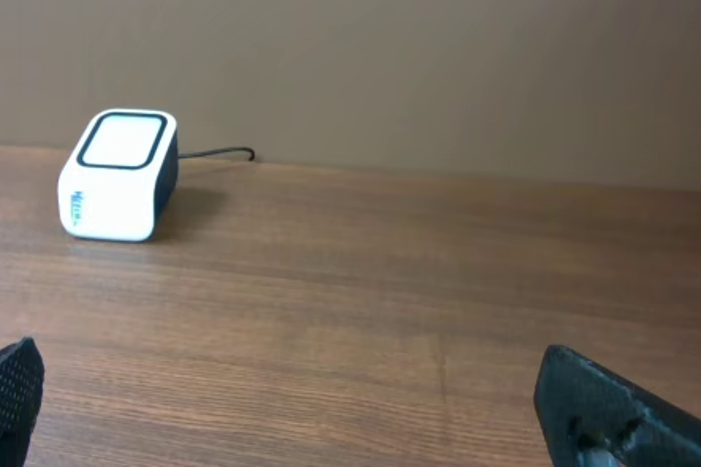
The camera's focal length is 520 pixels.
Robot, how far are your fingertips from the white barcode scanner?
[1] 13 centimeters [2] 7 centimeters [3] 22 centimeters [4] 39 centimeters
[4] 39 centimeters
